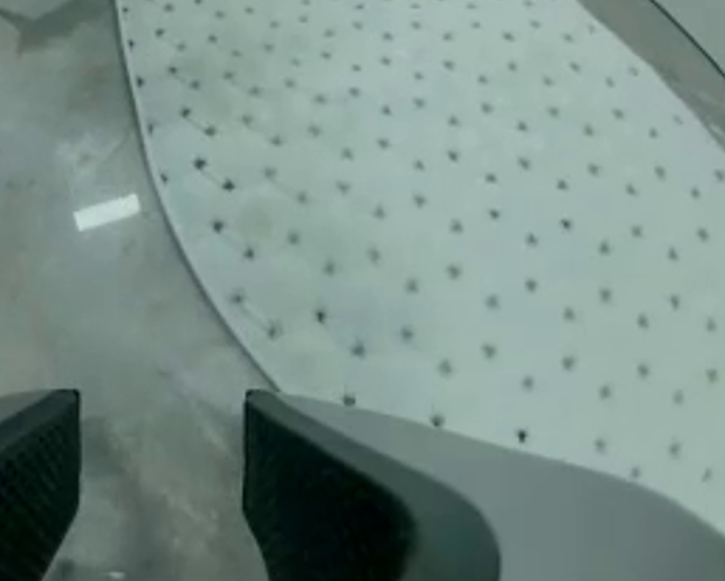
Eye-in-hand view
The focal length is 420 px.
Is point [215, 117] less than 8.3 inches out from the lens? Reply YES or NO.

YES

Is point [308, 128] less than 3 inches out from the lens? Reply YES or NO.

NO

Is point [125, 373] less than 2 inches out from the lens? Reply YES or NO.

NO

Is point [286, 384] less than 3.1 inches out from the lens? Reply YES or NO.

NO

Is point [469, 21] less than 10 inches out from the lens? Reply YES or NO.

YES

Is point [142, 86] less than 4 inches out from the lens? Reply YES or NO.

NO

